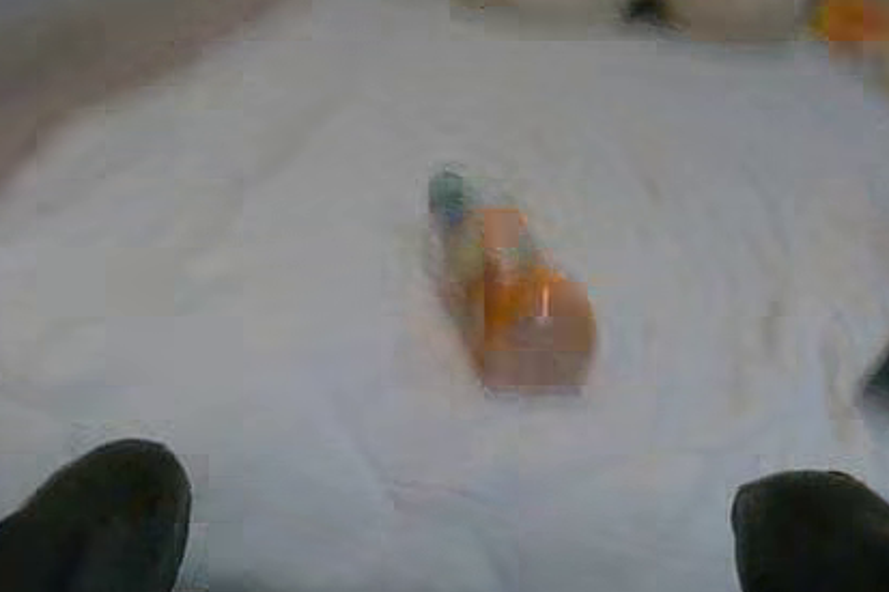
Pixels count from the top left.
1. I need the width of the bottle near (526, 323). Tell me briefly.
I'd estimate 5.9 cm.
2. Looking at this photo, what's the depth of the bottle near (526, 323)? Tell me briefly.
Roughly 40.9 cm from the viewpoint.
